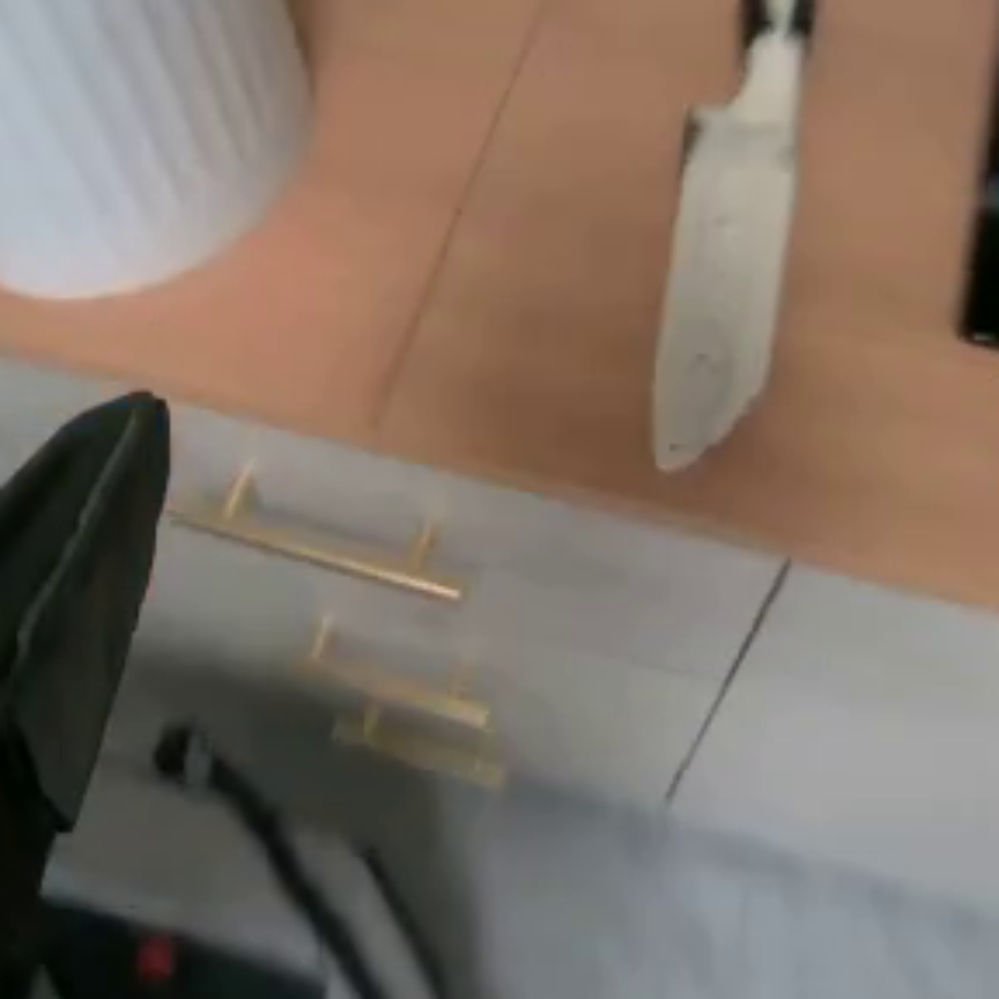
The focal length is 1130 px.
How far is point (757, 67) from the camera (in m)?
0.455
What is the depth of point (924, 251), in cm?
43.1
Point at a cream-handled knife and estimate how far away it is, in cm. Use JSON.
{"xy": [737, 178], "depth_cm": 43.6}
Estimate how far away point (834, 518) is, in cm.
39.1
